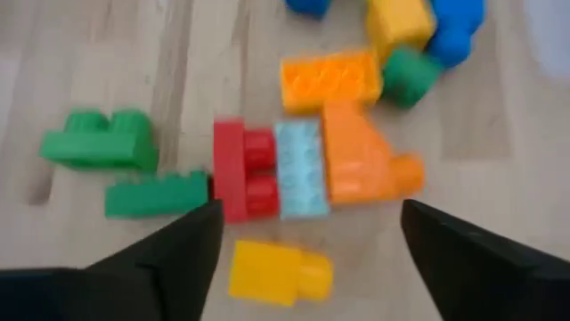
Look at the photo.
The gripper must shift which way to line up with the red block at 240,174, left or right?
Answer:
Left.
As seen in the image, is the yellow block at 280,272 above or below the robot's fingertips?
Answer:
Below.
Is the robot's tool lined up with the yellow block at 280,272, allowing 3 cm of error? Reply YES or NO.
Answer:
NO.
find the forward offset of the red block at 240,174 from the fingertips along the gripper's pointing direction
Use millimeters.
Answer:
Approx. 66 mm.
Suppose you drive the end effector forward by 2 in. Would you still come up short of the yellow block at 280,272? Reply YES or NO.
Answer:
NO.
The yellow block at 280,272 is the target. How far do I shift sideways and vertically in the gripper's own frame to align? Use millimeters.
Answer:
Left by 15 mm, down by 62 mm.
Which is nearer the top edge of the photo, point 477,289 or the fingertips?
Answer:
The fingertips.
